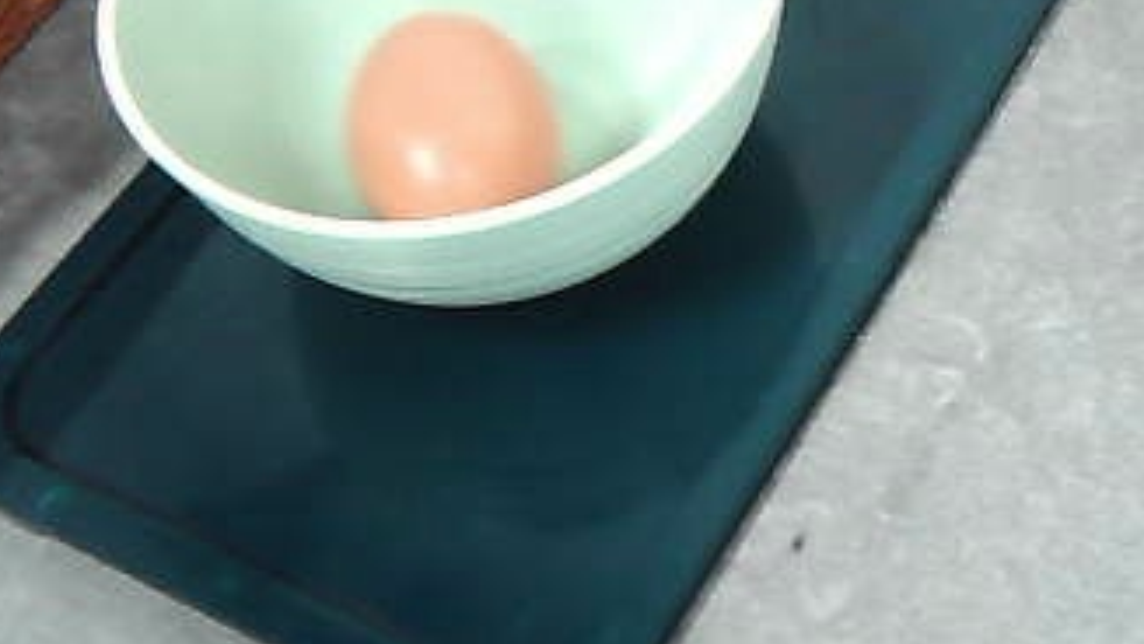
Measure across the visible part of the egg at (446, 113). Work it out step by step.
True size ≈ 4.0 cm
Edge pixels: (349, 128), (546, 98)
Size in pixels = √((546 - 349)² + (128 - 98)²) = 199 px
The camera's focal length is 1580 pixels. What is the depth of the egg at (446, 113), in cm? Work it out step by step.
Depth = focal length · true size / size in pixels = 1580 · 4.0 / 199 = 31.8 cm
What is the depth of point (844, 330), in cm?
32.6
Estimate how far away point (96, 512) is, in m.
0.32
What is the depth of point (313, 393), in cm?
33.1
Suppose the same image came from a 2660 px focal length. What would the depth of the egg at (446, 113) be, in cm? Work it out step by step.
Depth = focal length · true size / size in pixels = 2660 · 4.0 / 199 = 53.5 cm
